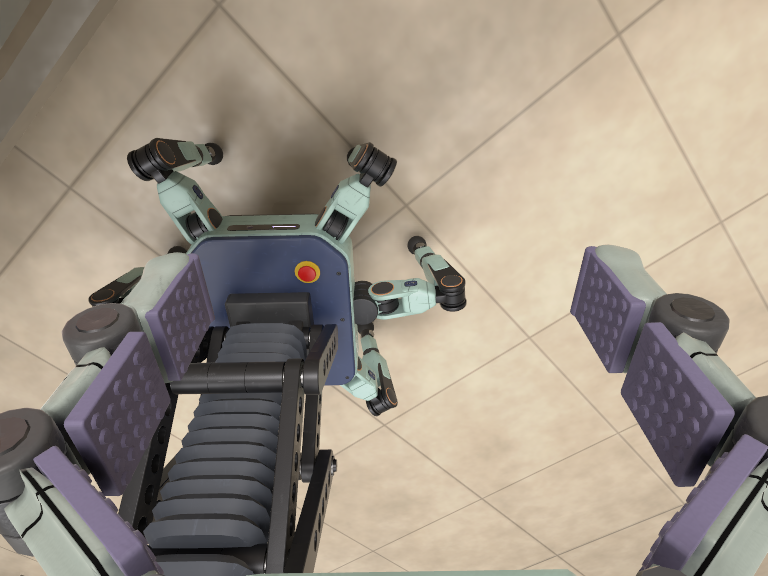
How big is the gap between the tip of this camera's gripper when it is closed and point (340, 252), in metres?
0.760

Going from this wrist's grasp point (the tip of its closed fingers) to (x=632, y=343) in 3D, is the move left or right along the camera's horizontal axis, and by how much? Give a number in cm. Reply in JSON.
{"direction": "right", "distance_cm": 5.8}

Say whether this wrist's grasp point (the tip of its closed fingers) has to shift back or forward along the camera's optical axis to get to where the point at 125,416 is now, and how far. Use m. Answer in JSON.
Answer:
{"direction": "back", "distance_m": 0.043}

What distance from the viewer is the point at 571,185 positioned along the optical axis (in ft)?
3.683

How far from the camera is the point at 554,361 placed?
1.428 metres

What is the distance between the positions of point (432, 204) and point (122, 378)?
42.70 inches

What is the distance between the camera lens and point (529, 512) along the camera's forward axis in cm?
186.2

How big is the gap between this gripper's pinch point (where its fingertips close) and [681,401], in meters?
0.076

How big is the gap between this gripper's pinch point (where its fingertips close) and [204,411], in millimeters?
661

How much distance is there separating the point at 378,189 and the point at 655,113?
0.618m

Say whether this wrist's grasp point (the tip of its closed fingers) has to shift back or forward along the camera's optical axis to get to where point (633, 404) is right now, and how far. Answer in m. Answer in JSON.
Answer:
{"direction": "back", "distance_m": 0.031}

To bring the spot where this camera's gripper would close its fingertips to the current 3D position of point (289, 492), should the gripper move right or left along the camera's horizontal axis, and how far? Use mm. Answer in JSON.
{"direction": "left", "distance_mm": 118}

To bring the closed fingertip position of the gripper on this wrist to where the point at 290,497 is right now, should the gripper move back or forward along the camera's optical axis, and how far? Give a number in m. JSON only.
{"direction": "forward", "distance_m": 0.449}

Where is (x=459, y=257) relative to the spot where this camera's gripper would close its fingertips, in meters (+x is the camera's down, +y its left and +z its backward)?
(-0.076, -0.190, -1.088)

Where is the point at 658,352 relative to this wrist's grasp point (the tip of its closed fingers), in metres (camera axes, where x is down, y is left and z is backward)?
(0.015, -0.055, 0.040)

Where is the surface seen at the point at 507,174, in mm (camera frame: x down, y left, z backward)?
(-260, -283, -1106)

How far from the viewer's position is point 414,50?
3.155 ft

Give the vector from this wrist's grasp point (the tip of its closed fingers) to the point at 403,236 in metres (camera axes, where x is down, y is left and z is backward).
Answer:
(-0.125, -0.046, -1.053)

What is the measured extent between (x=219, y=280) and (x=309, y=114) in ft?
1.326

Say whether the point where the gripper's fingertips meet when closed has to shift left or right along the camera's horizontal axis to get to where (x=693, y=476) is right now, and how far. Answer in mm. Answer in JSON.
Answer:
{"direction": "right", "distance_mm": 58}
